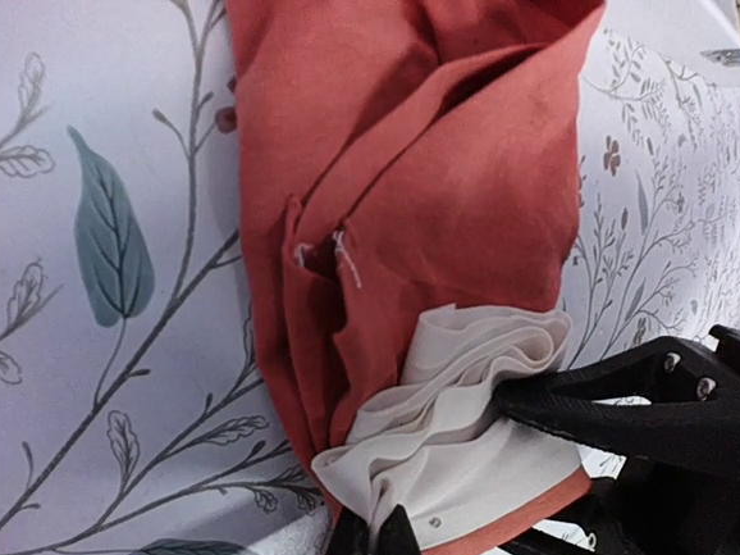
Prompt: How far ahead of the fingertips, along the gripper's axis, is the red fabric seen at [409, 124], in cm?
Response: Approx. 2 centimetres.

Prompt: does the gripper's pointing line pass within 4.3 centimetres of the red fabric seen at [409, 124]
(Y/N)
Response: N.

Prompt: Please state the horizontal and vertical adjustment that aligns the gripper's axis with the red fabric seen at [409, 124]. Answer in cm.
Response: 1 centimetre to the right; 8 centimetres up.

